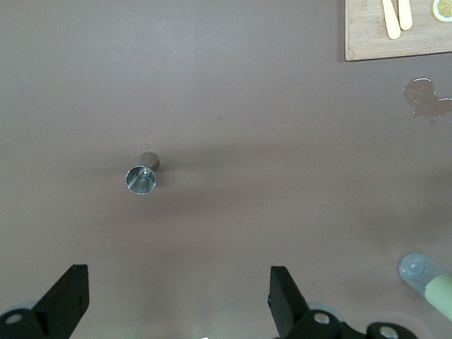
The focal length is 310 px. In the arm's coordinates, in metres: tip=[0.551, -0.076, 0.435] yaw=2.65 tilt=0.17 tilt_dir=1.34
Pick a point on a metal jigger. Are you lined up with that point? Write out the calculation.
Metal jigger: at (140, 179)
Going straight down, the gripper lands at: (184, 130)
Offset right in the picture ≈ -0.075 m
Offset up in the picture ≈ -0.062 m
Picture right, in the arm's axes = (cos(yaw), sin(yaw)) = (cos(2.65), sin(2.65)) = (-0.882, 0.472)
Picture up, in the arm's axes = (-sin(yaw), cos(yaw)) = (-0.472, -0.882)
Move = offset right × picture right + offset up × picture up = -0.075 × (-0.882, 0.472) + (-0.062) × (-0.472, -0.882) = (0.095, 0.019) m
Goal = tip + move = (0.551, -0.076) + (0.095, 0.019) = (0.646, -0.057) m
Length of the move = √(0.095² + 0.019²) = 0.097 m
Lined up (within 0.02 m)? 0.097 ≥ 0.02, so no
